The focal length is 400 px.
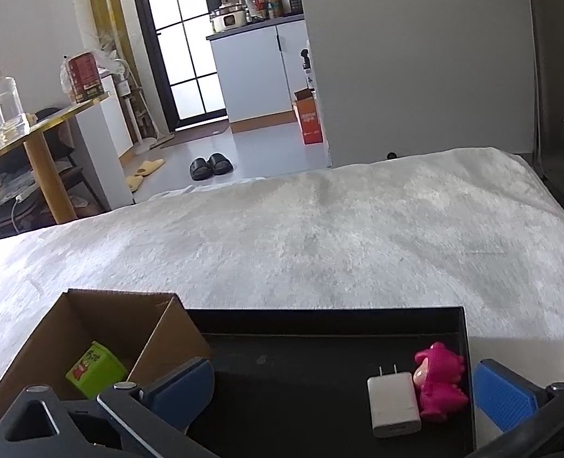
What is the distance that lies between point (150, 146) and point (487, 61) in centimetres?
262.0

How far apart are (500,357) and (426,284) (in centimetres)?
12.8

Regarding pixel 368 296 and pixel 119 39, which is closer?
pixel 368 296

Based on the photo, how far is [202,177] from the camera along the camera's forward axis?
2234 mm

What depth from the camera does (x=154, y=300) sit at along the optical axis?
0.339 metres

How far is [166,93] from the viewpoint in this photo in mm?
3296

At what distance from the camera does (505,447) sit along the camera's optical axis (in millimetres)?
55

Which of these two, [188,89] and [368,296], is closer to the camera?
[368,296]

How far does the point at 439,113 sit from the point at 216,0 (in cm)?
217.0

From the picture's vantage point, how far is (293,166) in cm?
207.8

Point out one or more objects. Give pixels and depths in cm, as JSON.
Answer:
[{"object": "white plug adapter", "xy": [392, 405], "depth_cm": 27.5}, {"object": "black tray", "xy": [310, 324], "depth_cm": 37.6}, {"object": "pink plush toy", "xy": [440, 383], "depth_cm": 27.0}]

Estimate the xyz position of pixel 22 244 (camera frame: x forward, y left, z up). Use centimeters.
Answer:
(87.1, 66.1, -2.3)

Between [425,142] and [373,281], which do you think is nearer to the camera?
[373,281]

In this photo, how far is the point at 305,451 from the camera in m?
0.278

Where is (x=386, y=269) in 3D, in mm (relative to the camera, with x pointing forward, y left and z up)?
(455, -121, -47)

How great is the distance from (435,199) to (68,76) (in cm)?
111.6

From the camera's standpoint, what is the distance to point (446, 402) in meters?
0.255

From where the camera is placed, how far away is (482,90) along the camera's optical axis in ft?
4.736
